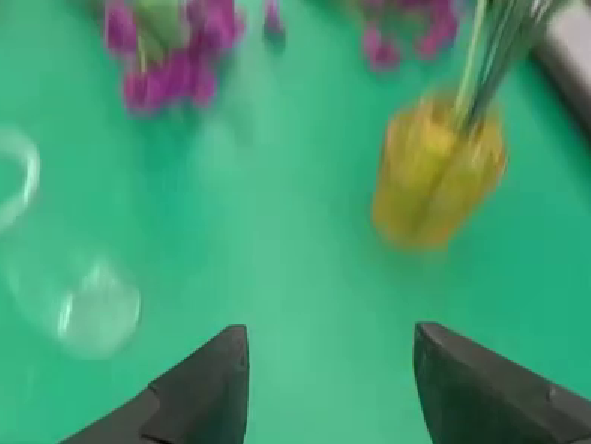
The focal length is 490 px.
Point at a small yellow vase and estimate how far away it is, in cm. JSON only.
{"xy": [441, 165], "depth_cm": 27.3}
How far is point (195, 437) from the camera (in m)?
0.066
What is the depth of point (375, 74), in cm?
40.4
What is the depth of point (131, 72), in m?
0.368
